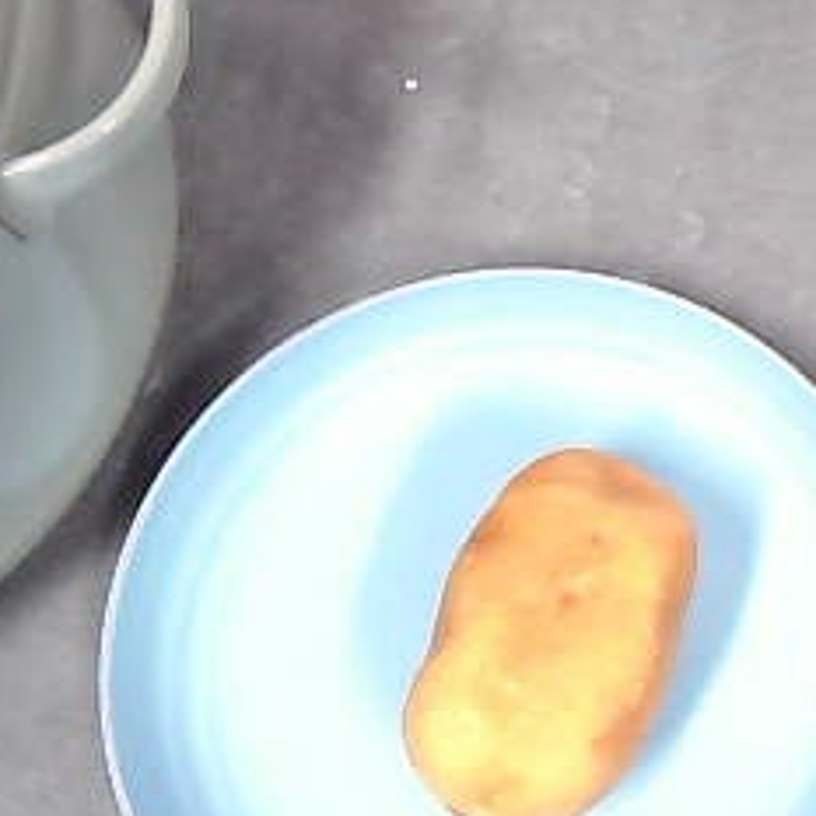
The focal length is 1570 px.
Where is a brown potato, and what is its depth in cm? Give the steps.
Location: (544, 670)
Opposite edges: (444, 604), (666, 678)
Apparent size = √((666 − 444)² + (678 − 604)²) = 234 px
True size ≈ 5.3 cm
Depth = focal length × true size / apparent size = 1570 × 5.3 / 234 = 35.6 cm
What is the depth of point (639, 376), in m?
0.413
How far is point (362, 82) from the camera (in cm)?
45.2
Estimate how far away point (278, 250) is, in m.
0.440
